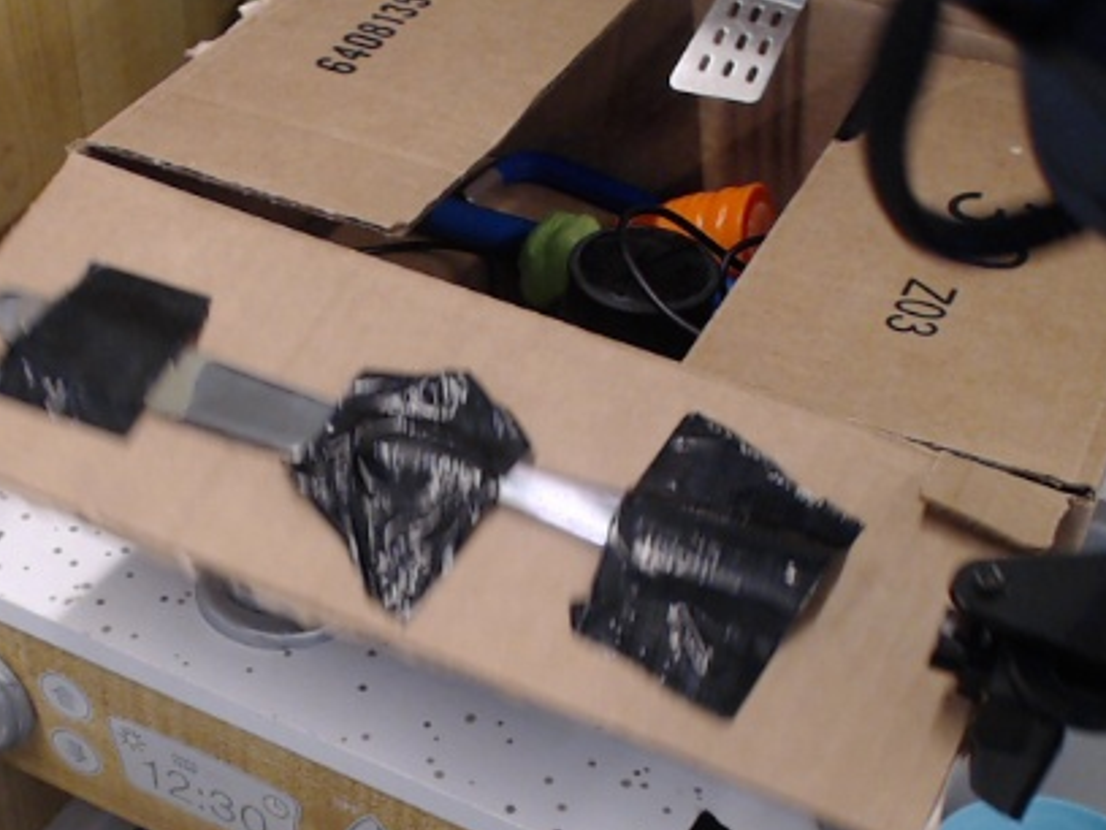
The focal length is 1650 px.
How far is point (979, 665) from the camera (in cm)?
33.2
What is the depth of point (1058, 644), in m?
0.311
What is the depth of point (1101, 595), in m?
0.315
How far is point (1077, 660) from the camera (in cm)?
32.8
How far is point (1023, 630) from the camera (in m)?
0.313
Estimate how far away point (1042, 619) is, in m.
0.313
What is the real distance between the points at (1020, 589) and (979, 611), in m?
0.009
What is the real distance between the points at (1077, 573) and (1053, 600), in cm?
0.8
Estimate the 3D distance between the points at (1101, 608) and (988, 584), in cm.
2.1
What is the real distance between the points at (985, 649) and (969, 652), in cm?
0.3
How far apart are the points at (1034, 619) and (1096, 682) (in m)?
0.024
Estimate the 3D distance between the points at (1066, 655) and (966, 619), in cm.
2.2
